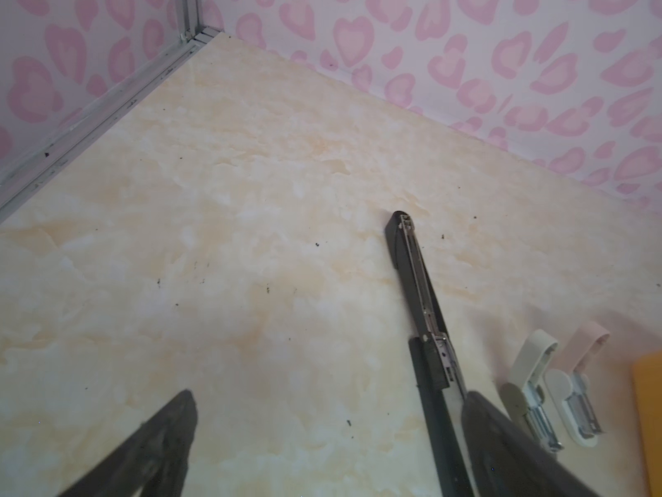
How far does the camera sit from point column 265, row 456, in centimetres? ~20.1 centimetres
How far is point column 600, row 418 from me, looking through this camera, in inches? ~11.8 inches
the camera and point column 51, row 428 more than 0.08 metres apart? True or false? true
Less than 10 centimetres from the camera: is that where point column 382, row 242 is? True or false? false
